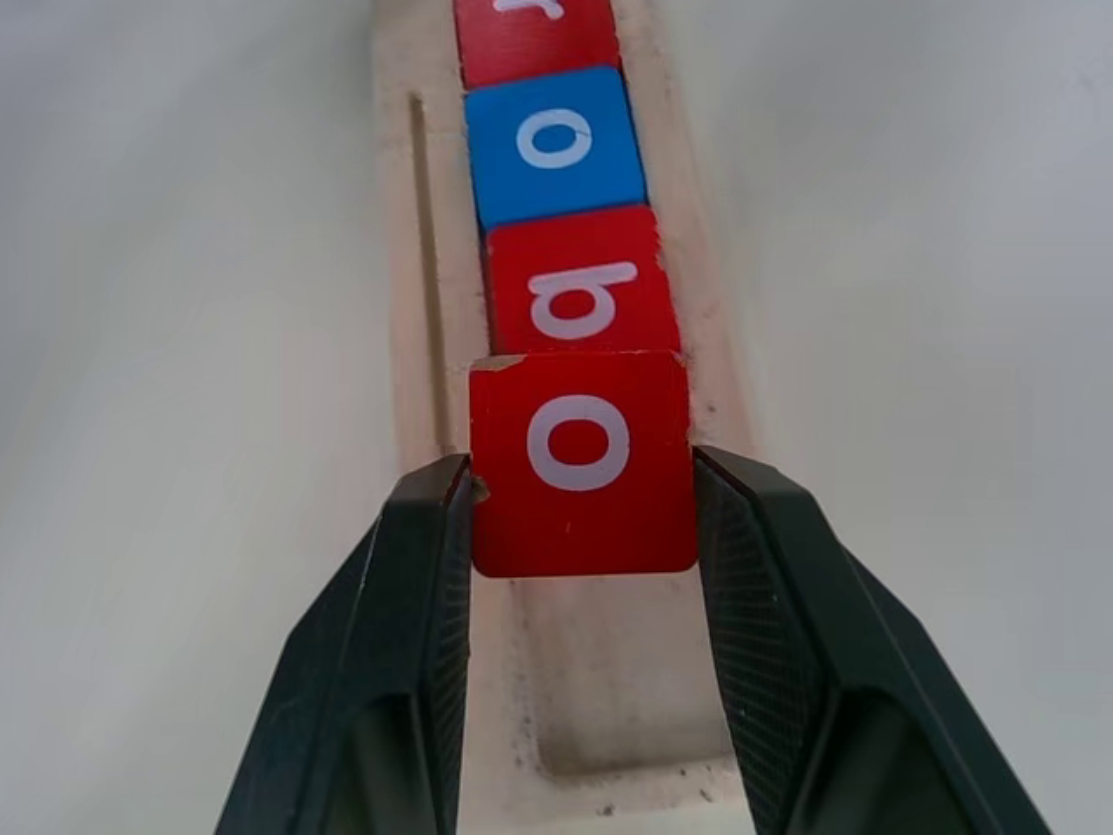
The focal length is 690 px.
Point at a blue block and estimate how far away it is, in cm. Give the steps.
Position in the image: (550, 138)
Edge pixels: (472, 160), (633, 131)
Size in the image = √((633 - 472)² + (160 - 131)²) = 164 px
Real size ≈ 3.2 cm
Distance = focal length · real size / size in the image = 690 · 3.2 / 164 = 13.5 cm
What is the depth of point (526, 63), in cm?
13.9
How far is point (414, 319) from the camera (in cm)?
13.1
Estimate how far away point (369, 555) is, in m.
0.071
